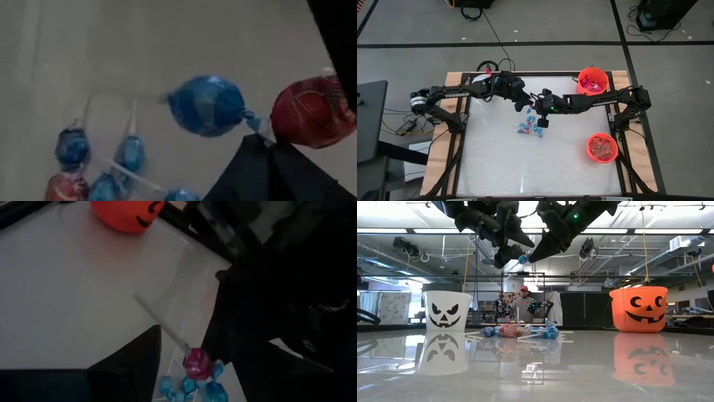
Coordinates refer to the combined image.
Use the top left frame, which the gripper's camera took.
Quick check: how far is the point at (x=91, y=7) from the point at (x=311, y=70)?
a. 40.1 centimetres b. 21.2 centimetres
b. 21.2 centimetres
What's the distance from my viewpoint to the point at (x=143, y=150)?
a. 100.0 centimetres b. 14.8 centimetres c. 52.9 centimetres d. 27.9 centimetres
d. 27.9 centimetres
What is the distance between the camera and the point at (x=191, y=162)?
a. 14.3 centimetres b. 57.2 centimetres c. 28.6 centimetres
c. 28.6 centimetres
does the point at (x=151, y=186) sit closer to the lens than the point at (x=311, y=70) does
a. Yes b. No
a. Yes
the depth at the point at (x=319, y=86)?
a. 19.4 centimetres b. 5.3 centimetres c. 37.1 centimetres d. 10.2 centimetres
d. 10.2 centimetres
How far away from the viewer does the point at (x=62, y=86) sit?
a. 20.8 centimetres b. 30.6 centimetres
b. 30.6 centimetres
